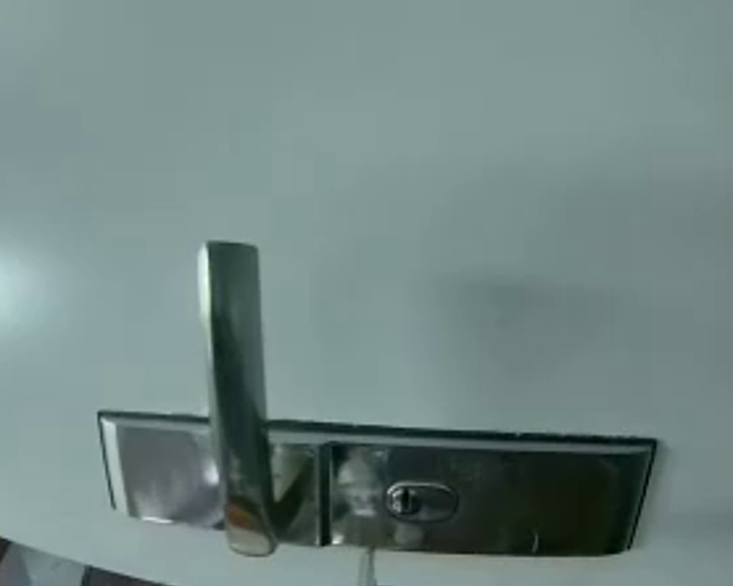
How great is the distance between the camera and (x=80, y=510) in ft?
0.765

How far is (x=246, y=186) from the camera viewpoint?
8.65 inches

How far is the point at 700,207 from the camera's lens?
0.189 meters

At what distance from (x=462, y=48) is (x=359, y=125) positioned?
69 millimetres

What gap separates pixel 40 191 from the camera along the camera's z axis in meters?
0.241

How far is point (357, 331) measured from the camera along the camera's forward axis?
8.29 inches

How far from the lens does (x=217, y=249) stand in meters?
0.157

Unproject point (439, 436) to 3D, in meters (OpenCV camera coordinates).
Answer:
(0.039, 0.075, 0.201)

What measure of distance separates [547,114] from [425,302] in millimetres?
118

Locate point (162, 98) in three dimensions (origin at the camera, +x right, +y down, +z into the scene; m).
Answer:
(-0.121, -0.123, 0.228)

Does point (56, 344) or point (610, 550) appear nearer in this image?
point (610, 550)

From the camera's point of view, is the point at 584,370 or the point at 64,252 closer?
the point at 584,370

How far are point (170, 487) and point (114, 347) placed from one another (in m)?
0.097

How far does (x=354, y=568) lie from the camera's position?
0.207 m

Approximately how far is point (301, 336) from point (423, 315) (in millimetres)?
66

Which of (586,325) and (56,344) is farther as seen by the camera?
(56,344)

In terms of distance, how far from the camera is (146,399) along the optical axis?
225 mm

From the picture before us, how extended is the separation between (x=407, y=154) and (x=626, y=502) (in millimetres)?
229

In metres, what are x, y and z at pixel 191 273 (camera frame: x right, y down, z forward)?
(-0.100, -0.014, 0.223)

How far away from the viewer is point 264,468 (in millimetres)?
164

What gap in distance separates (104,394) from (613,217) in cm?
32.1
